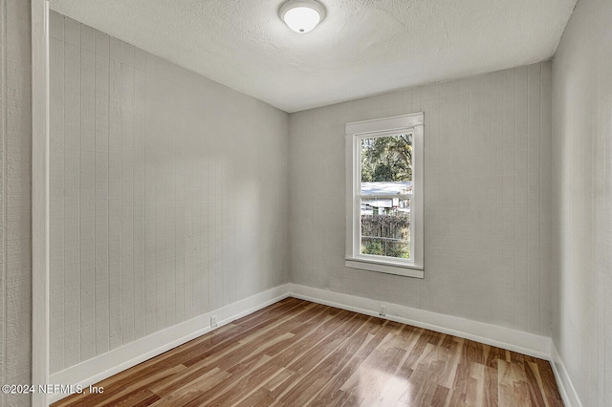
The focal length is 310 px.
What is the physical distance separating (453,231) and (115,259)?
3.13 metres

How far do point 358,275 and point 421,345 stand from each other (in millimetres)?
1084

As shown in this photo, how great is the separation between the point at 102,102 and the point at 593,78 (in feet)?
10.5

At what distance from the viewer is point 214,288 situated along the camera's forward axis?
3.25 metres

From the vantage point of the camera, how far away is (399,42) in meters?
2.44

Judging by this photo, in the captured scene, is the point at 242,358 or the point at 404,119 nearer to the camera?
the point at 242,358

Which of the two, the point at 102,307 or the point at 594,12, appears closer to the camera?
the point at 594,12

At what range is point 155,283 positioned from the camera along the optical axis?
2.70 metres

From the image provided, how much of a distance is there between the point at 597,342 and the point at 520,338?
4.57 feet

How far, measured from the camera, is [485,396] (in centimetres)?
216

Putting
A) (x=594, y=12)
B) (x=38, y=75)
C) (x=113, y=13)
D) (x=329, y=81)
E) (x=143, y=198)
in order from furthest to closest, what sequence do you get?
(x=329, y=81)
(x=143, y=198)
(x=113, y=13)
(x=594, y=12)
(x=38, y=75)

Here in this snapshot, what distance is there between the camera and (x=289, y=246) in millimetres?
4387

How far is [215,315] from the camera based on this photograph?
3.24 m

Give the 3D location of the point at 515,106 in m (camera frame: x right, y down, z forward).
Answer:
(1.94, -0.90, 2.82)

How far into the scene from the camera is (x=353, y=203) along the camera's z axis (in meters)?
3.85

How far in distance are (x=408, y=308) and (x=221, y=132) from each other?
9.32ft

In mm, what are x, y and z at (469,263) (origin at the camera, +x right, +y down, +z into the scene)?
(1640, 601, 3070)

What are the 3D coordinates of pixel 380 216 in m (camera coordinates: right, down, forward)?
(0.90, 0.16, 3.71)

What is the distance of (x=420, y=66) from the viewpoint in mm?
2859

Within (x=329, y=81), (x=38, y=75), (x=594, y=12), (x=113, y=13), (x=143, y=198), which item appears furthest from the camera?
(x=329, y=81)

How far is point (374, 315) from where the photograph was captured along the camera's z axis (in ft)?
11.8

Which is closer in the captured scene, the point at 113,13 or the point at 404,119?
the point at 113,13

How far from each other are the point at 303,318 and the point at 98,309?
2.04 m
